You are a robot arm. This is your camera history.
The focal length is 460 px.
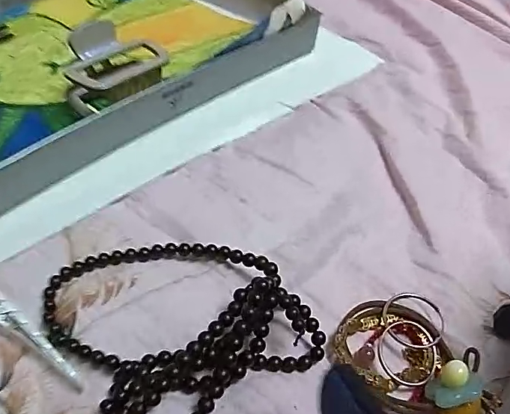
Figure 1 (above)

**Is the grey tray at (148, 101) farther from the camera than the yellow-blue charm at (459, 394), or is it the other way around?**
The more distant is the grey tray.

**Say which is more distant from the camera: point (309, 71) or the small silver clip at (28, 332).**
Point (309, 71) is the more distant one.

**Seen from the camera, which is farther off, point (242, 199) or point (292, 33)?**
point (292, 33)

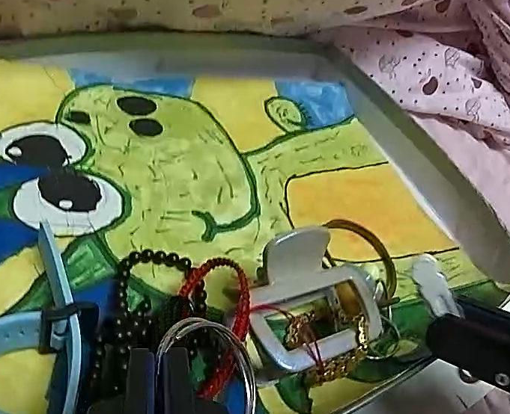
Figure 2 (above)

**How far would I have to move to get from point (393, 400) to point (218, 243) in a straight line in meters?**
0.115 metres or so.

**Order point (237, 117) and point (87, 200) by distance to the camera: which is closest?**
Point (87, 200) is in front.

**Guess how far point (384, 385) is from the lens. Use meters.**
The depth is 0.164 metres.

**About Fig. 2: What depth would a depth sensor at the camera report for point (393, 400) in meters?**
I'd estimate 0.199 metres.

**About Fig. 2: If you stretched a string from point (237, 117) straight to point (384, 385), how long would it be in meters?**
Straight line: 0.197 metres.

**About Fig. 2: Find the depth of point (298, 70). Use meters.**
Around 0.363 metres.

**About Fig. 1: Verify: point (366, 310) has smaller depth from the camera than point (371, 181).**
Yes

